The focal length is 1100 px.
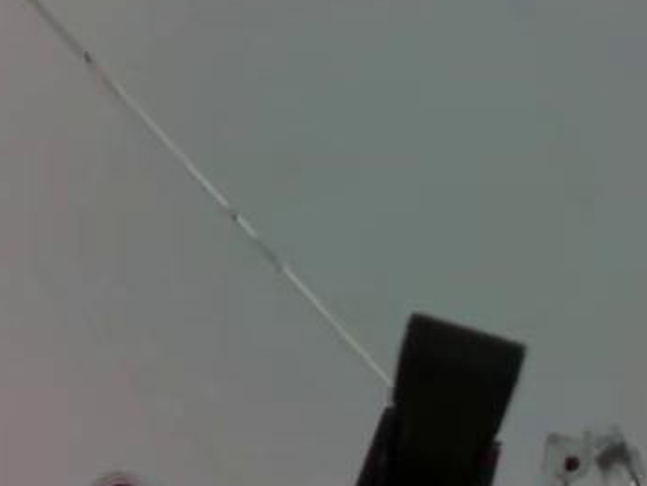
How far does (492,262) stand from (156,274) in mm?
206

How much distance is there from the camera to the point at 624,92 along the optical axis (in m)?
0.684

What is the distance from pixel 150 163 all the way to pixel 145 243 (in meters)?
0.048

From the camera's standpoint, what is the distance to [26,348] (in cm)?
67.7

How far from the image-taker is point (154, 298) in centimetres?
67.7

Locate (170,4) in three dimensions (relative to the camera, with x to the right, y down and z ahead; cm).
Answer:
(-8.8, -13.9, 66.1)

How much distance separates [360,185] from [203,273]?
10.9cm

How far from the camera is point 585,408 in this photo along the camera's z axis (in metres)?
0.702

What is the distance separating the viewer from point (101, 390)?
26.82 inches

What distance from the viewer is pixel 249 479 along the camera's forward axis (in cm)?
69.5

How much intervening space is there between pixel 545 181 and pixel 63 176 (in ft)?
0.955

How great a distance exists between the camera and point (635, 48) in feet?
2.240

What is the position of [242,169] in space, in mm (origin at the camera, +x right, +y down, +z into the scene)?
(-49, -45, 673)

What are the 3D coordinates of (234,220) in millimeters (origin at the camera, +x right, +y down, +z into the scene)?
(-53, -14, 675)

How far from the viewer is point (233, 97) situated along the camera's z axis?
2.194ft

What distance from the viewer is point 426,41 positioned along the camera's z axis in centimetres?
67.4

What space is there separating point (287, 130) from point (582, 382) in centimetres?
24.6

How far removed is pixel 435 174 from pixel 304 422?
0.175 m
